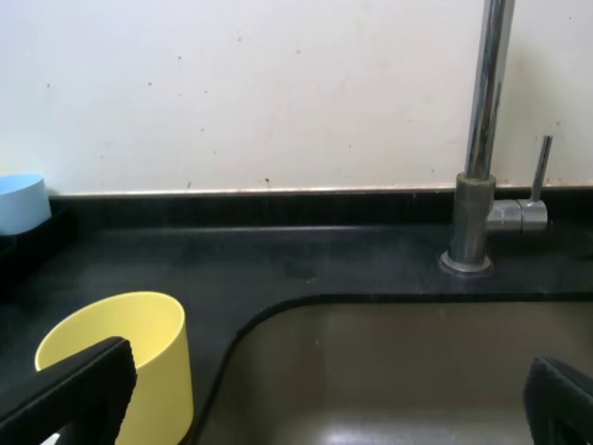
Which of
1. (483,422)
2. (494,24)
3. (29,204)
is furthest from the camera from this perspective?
(29,204)

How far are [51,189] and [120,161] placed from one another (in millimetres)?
104

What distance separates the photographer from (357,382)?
40.7cm

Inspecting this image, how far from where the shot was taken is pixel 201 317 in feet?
1.215

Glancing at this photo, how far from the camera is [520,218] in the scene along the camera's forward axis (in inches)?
14.23

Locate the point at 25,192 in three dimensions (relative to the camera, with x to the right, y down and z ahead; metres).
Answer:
(-0.295, -0.033, 0.465)

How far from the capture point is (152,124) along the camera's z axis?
48.3cm

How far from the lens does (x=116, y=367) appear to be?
9.5cm

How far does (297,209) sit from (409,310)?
18.8 cm

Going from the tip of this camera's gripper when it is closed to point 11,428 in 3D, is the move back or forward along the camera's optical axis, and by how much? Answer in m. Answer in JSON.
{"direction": "back", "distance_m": 0.032}

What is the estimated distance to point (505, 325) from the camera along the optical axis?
0.362 meters

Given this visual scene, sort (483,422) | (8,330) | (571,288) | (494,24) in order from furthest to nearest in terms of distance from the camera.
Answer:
(483,422)
(8,330)
(571,288)
(494,24)

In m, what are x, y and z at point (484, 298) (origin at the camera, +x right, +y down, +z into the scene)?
(0.174, 0.070, 0.358)

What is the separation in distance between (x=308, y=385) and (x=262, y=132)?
0.278m

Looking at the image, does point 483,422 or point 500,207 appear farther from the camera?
point 483,422

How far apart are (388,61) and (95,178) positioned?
37.7 cm

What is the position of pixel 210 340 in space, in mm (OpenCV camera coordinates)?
(-70, 98, 342)

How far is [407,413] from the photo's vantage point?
0.418 metres

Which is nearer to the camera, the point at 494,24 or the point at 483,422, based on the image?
the point at 494,24

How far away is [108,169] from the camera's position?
514 millimetres

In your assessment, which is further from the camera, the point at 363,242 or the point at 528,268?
the point at 363,242

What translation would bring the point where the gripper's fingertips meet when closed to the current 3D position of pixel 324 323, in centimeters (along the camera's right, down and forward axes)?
(1.8, 5.9, 28.2)

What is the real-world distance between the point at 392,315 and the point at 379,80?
24.9 centimetres

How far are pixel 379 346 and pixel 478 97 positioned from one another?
0.247 metres

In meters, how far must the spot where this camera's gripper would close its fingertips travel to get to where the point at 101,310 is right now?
0.213

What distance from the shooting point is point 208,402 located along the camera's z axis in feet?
0.916

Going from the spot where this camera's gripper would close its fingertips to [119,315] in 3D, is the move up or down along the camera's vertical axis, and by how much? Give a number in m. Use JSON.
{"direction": "down", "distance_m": 0.025}
